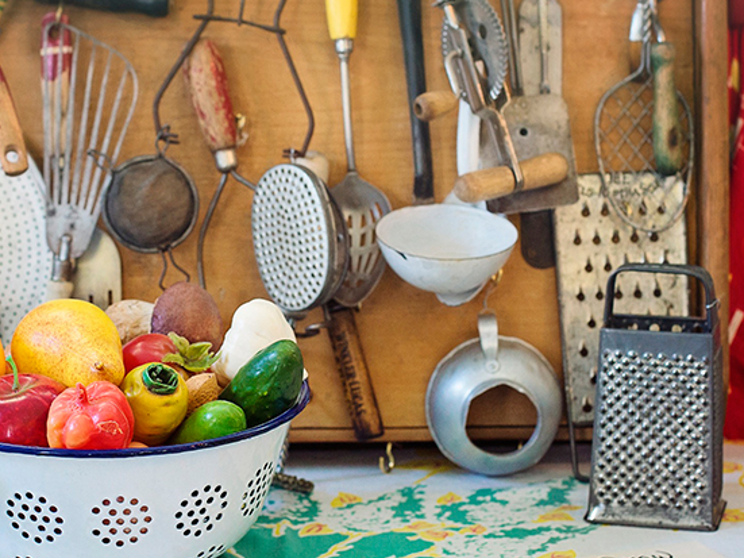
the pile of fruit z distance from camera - 88 cm
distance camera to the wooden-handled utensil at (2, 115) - 109 cm
